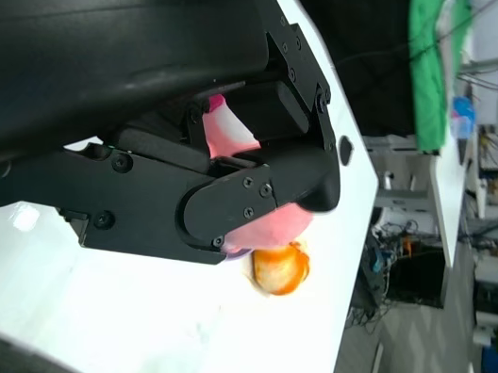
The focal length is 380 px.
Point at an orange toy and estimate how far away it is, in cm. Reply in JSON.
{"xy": [279, 268], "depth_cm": 45.5}
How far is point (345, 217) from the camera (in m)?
0.73
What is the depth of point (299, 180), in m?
0.13
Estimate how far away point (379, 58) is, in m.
0.94
